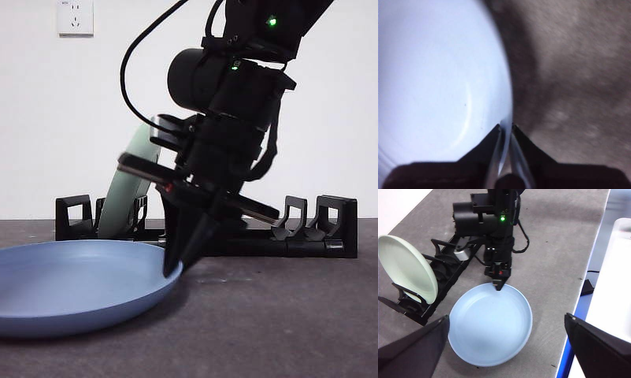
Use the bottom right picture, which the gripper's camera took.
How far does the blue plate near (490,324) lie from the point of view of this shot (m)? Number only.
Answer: 0.434
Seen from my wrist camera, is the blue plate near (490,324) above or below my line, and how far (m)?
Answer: 0.174 down
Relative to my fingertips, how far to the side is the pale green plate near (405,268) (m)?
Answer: 0.267 left
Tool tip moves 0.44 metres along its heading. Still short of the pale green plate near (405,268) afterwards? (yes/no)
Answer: No
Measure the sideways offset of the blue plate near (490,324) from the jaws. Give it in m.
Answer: 0.040 left
